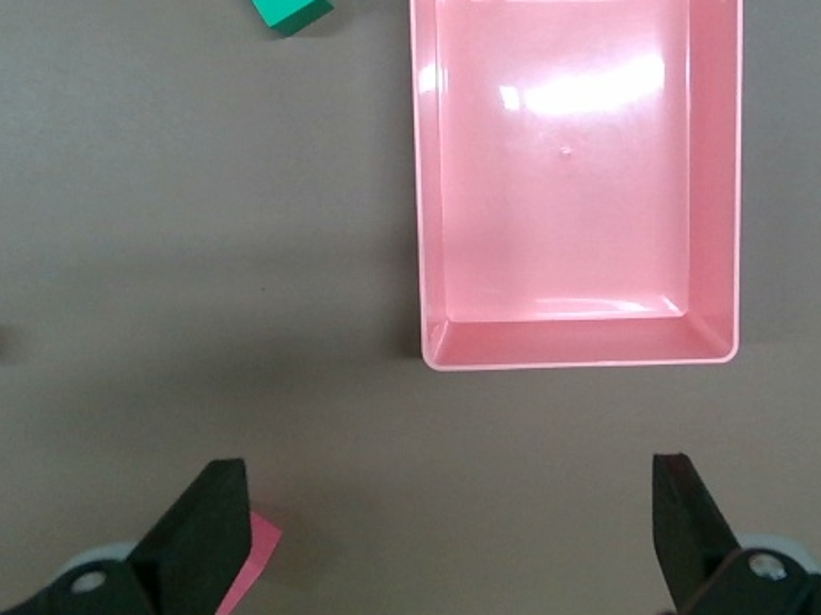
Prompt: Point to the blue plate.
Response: not found

